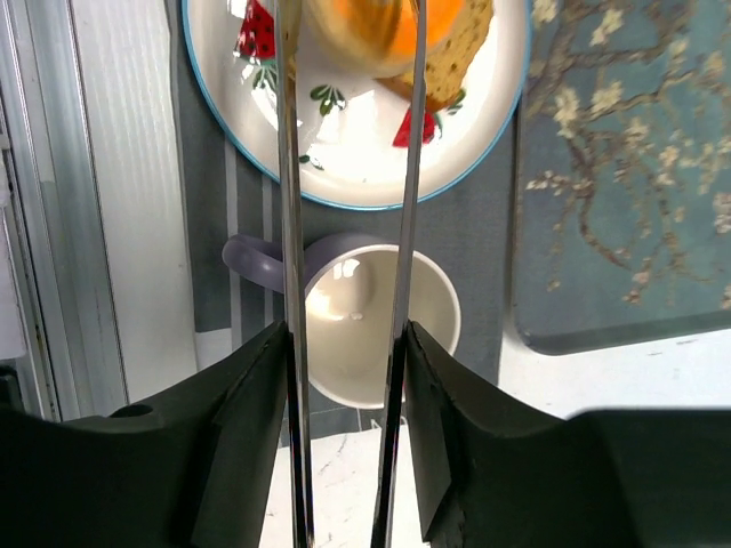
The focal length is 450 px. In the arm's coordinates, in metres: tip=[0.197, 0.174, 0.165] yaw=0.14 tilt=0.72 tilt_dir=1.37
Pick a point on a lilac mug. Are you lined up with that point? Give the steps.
Lilac mug: at (356, 360)
Where the gripper would land if lowered straight down: (318, 293)
Gap right in the picture ≈ 0.028 m
Gap up in the picture ≈ -0.049 m
Picture right, in the arm's axes = (cos(yaw), sin(yaw)) = (cos(0.14), sin(0.14)) = (0.990, 0.140)
Picture up, in the arm's axes = (-sin(yaw), cos(yaw)) = (-0.140, 0.990)
Move = gap right × picture right + gap up × picture up = 0.028 × (0.990, 0.140) + (-0.049) × (-0.140, 0.990) = (0.035, -0.045) m
Target = tip + move = (0.197, 0.174) + (0.035, -0.045) = (0.232, 0.129) m
Length of the move = √(0.035² + (-0.045)²) = 0.057 m
Lined up (within 0.02 m)? 0.057 ≥ 0.02, so no
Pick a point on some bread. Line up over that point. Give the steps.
Bread: at (448, 63)
Where the gripper would land if lowered straight down: (318, 293)
Gap right in the picture ≈ 0.089 m
Gap up in the picture ≈ 0.118 m
Picture right, in the arm's axes = (cos(yaw), sin(yaw)) = (cos(0.14), sin(0.14)) = (0.990, 0.140)
Picture up, in the arm's axes = (-sin(yaw), cos(yaw)) = (-0.140, 0.990)
Move = gap right × picture right + gap up × picture up = 0.089 × (0.990, 0.140) + 0.118 × (-0.140, 0.990) = (0.072, 0.129) m
Target = tip + move = (0.197, 0.174) + (0.072, 0.129) = (0.269, 0.303) m
Length of the move = √(0.072² + 0.129²) = 0.148 m
Lined up before moving (within 0.02 m)? 0.148 ≥ 0.02, so no
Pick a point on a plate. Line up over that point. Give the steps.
Plate: at (351, 117)
Where the gripper would land if lowered straight down: (318, 293)
Gap right in the picture ≈ 0.038 m
Gap up in the picture ≈ 0.089 m
Picture right, in the arm's axes = (cos(yaw), sin(yaw)) = (cos(0.14), sin(0.14)) = (0.990, 0.140)
Picture up, in the arm's axes = (-sin(yaw), cos(yaw)) = (-0.140, 0.990)
Move = gap right × picture right + gap up × picture up = 0.038 × (0.990, 0.140) + 0.089 × (-0.140, 0.990) = (0.025, 0.093) m
Target = tip + move = (0.197, 0.174) + (0.025, 0.093) = (0.222, 0.267) m
Length of the move = √(0.025² + 0.093²) = 0.096 m
Lined up before moving (within 0.02 m)? 0.096 ≥ 0.02, so no
